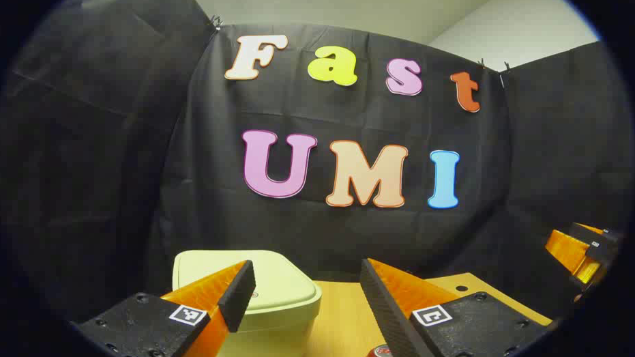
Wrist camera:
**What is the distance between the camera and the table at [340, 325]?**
The depth is 456 millimetres.

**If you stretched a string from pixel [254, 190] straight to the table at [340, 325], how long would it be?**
It comes to 610 millimetres.

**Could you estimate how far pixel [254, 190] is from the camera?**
It's roughly 794 millimetres from the lens.

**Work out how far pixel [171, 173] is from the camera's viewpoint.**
About 760 millimetres from the camera.

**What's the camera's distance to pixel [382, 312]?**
About 96 millimetres.

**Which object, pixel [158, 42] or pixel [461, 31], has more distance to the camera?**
Pixel [461, 31], I'd say.

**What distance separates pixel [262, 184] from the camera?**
About 794 millimetres.

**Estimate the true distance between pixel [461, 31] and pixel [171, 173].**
Estimated: 2296 millimetres.

